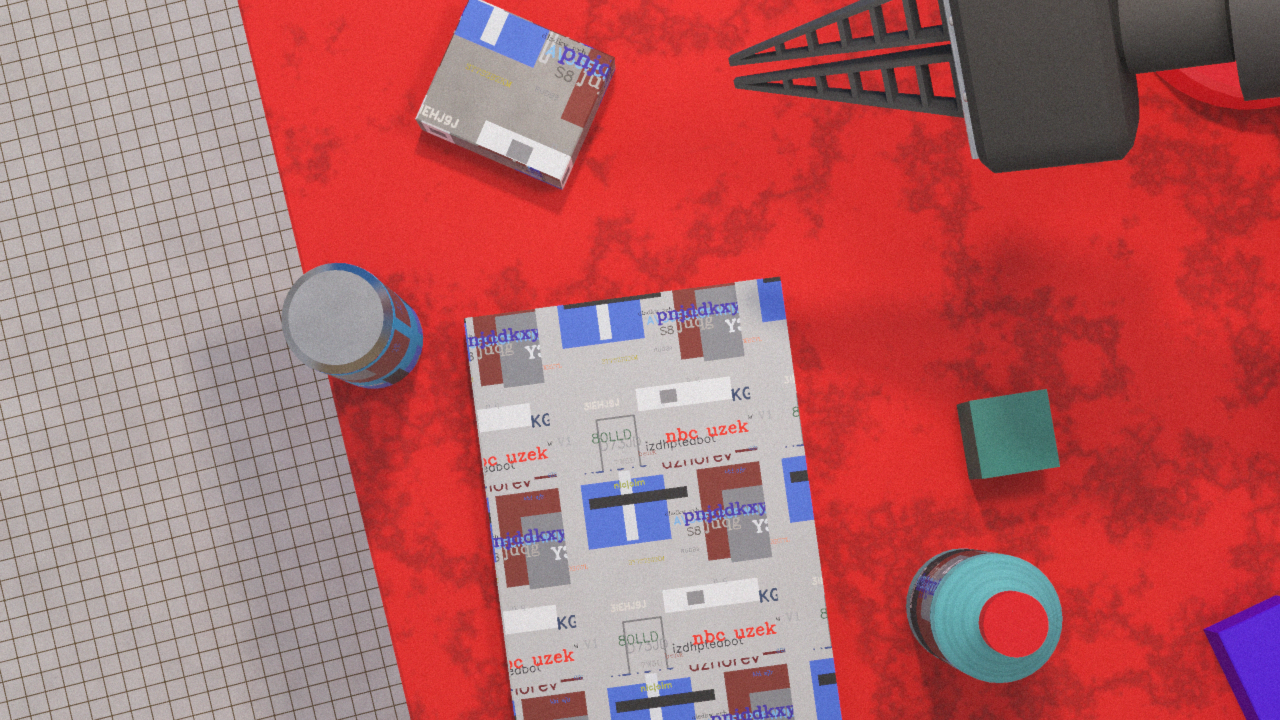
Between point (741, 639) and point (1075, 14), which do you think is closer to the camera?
point (1075, 14)

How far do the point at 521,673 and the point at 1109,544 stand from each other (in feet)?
1.056

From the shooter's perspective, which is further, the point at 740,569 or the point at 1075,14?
the point at 740,569

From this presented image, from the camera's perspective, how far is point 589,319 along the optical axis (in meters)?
1.019

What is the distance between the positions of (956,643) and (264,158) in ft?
3.181

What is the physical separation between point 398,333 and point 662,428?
16.0cm

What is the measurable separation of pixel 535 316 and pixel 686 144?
127 mm

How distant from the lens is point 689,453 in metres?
1.014

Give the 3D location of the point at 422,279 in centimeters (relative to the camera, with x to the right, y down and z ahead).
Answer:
(-11.8, -4.4, 104.3)

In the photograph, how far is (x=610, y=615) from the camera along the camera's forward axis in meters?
1.008

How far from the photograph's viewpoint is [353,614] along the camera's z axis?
1.672m

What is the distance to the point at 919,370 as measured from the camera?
40.90 inches

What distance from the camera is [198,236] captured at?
1695mm

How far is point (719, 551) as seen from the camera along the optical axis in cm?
101.1

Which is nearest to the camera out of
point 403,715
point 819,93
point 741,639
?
point 819,93

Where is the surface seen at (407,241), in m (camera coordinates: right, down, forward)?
(-0.126, -0.064, 1.044)

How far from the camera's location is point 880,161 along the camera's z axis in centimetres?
104.7
